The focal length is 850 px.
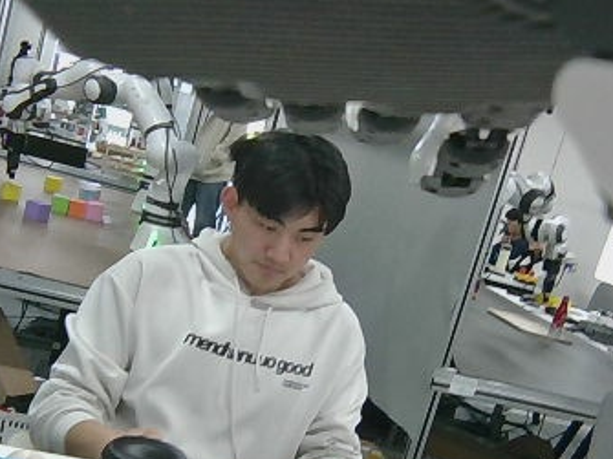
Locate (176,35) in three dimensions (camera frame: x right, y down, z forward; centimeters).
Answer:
(-1.6, -2.4, 10.6)

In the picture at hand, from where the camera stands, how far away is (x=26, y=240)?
8.276ft

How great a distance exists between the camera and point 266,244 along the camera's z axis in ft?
4.326

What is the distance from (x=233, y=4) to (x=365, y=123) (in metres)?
0.066

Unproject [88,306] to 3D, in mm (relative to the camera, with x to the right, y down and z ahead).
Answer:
(-364, 129, 1408)

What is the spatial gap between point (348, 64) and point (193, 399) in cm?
129.4

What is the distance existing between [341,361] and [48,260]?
1.200 metres

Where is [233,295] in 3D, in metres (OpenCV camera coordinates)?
(-0.120, 0.109, 1.386)

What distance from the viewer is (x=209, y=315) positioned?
1373 millimetres

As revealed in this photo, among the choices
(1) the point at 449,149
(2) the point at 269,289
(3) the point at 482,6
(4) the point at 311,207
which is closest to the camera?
(3) the point at 482,6

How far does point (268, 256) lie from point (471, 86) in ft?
3.993

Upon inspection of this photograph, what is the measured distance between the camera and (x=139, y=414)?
135.6cm

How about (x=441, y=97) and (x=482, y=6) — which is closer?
(x=482, y=6)

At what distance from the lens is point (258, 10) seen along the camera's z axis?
99 millimetres

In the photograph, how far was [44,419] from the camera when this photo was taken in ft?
4.174

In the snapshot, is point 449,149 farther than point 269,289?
No

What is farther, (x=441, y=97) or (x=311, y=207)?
(x=311, y=207)

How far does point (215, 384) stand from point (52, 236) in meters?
1.470

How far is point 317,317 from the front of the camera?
4.653 ft

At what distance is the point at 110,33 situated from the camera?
0.355 ft

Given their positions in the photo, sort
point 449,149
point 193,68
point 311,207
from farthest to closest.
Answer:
point 311,207, point 449,149, point 193,68

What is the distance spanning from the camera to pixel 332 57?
0.107 meters
